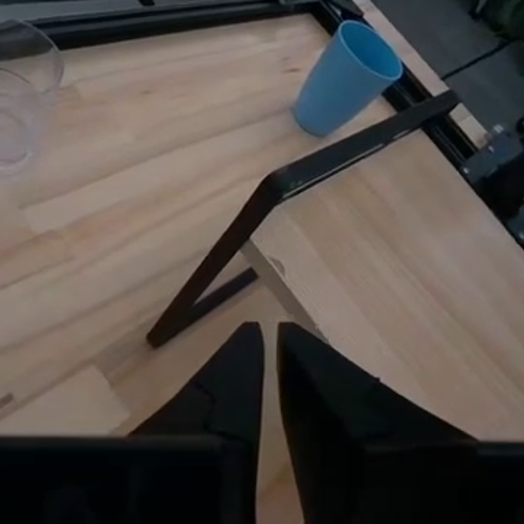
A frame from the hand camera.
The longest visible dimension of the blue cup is 12.0 cm.
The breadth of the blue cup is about 6.5 cm.
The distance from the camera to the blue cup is 44.7 cm.
